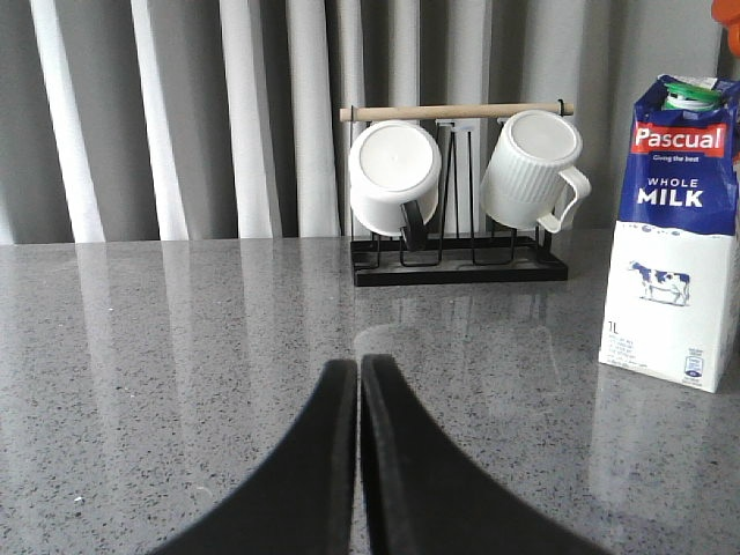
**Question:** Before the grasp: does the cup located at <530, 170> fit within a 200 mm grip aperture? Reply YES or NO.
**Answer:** YES

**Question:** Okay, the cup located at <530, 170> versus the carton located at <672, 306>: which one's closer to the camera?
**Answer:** The nearer one is the carton.

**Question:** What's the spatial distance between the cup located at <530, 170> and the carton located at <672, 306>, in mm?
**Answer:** roughly 197 mm

